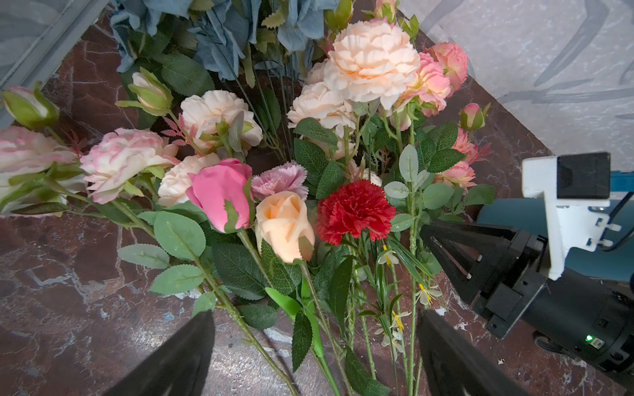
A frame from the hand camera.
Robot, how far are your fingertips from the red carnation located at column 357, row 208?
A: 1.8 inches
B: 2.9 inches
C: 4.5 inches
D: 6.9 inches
C

